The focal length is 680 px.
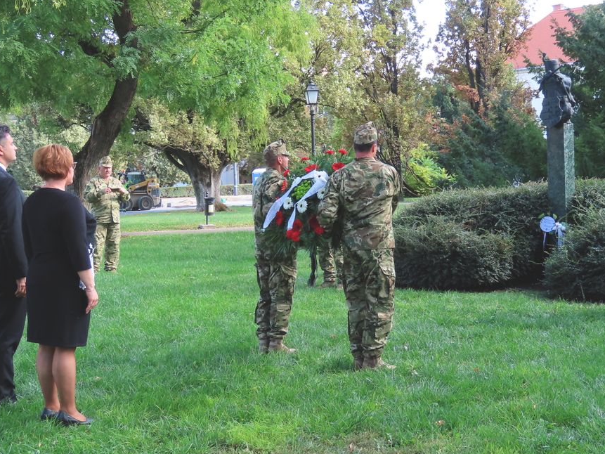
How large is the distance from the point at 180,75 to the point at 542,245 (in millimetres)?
9172

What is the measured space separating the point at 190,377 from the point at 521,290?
6.34 m

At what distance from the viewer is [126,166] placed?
45701 mm

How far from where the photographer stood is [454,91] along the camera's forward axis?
3050 centimetres

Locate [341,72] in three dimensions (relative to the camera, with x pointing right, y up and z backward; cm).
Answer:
(174, 686, -2959)

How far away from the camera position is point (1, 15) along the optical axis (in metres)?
15.4

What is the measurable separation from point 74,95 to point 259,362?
13.6m

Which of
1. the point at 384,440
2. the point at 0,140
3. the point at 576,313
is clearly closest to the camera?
the point at 384,440

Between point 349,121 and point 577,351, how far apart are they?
82.0 feet

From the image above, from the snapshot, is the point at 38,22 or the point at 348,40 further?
the point at 348,40

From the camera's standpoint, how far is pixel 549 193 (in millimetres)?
11161

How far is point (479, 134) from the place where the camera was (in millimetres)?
17238

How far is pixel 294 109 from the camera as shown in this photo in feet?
108

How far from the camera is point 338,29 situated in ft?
95.5

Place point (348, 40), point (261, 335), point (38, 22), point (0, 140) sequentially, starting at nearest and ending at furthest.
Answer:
point (0, 140) → point (261, 335) → point (38, 22) → point (348, 40)

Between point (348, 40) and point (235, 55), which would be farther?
point (348, 40)

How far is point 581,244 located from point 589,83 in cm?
760

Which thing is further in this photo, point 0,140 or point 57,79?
point 57,79

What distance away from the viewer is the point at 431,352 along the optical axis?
6.74m

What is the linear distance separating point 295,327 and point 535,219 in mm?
5225

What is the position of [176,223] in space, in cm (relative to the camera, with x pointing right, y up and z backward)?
(-545, 18, -2966)

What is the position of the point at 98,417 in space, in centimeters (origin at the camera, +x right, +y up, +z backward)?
(-153, -143, -520)

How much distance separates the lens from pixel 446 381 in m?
5.71
